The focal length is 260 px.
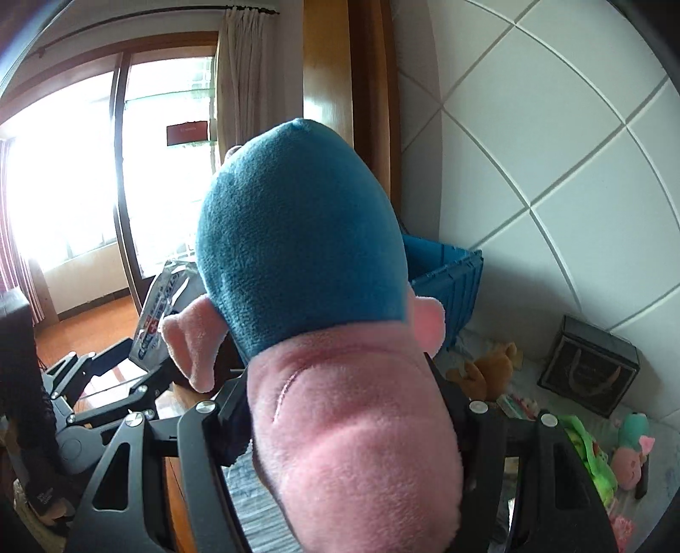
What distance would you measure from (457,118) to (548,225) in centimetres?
41.1

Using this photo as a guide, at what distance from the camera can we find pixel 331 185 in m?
0.087

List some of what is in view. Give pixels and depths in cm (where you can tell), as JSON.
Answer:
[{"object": "crate", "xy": [446, 272], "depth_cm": 48.8}, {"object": "dark box", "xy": [591, 370]}, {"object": "wipes pack", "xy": [160, 306]}, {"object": "brown plush", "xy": [489, 370], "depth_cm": 48.4}]

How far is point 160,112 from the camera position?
3.321 feet

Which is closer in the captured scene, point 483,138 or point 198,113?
point 483,138

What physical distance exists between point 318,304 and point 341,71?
970 millimetres

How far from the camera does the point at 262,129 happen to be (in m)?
1.319

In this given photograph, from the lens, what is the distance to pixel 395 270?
0.095 m

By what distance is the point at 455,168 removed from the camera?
26.98 inches

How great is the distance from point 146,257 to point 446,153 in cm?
164.1

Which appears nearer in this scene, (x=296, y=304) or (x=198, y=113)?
(x=296, y=304)

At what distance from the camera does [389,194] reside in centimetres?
79.1

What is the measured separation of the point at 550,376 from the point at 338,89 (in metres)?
1.111

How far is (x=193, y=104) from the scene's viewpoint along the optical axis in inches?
44.61

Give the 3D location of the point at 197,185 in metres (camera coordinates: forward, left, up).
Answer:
(1.391, 0.901, 0.645)

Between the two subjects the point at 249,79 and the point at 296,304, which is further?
the point at 249,79

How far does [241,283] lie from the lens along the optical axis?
0.295 ft

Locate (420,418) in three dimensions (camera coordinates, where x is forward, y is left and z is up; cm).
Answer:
(6.4, -2.3, -3.7)
